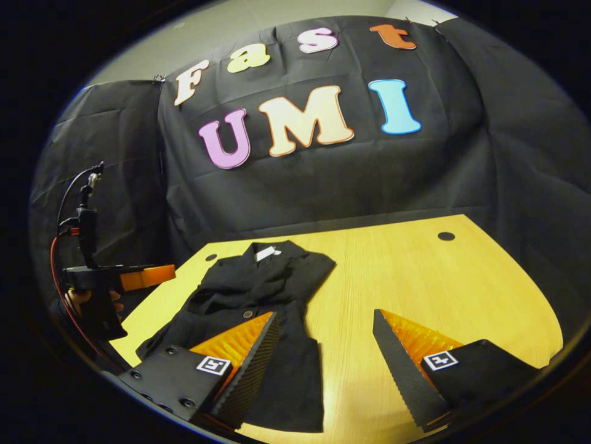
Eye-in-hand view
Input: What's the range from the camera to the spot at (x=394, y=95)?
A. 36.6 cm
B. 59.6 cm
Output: B
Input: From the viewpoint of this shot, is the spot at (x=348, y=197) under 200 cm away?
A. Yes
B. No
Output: A
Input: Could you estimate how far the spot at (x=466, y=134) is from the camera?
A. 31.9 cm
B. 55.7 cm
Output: B
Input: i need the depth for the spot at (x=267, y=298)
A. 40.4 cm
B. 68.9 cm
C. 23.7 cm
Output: A
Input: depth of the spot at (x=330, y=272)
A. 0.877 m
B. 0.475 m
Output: B
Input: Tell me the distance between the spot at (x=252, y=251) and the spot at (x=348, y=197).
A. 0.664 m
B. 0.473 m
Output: B
